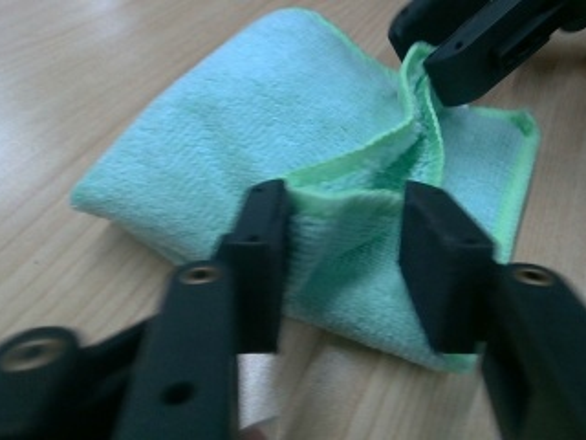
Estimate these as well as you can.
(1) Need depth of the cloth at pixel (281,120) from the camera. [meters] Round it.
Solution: Roughly 0.14 m.
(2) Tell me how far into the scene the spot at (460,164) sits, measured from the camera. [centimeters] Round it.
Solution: It's roughly 16 cm from the lens.
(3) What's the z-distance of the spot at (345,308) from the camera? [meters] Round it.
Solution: It's 0.10 m away.
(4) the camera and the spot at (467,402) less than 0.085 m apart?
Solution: No.
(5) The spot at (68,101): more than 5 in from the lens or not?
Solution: Yes.
